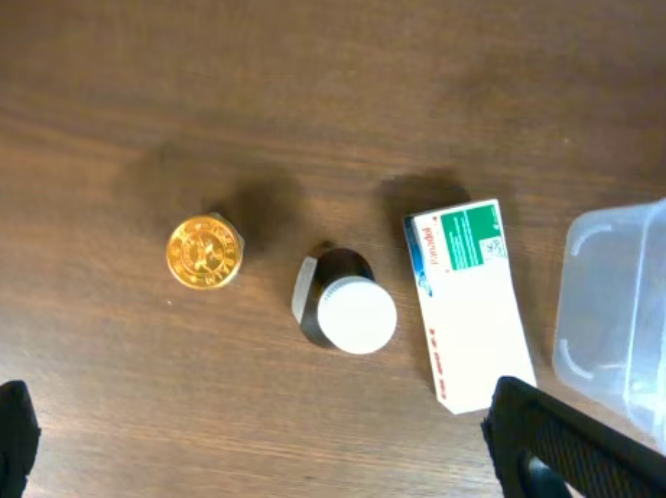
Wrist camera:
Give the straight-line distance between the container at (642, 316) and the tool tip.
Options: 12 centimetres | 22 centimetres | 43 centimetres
22 centimetres
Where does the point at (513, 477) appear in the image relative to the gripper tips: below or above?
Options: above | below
below
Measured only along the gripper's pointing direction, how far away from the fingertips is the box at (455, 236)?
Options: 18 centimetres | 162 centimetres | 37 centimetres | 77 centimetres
18 centimetres
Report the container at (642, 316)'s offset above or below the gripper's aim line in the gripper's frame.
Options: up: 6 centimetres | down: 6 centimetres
down: 6 centimetres
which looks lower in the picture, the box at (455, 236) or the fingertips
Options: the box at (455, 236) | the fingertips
the fingertips
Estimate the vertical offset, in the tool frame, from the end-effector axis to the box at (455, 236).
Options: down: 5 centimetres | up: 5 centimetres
down: 5 centimetres
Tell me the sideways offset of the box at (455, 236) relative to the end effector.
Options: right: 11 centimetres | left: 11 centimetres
right: 11 centimetres
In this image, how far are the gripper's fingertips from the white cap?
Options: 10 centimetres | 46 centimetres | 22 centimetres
10 centimetres
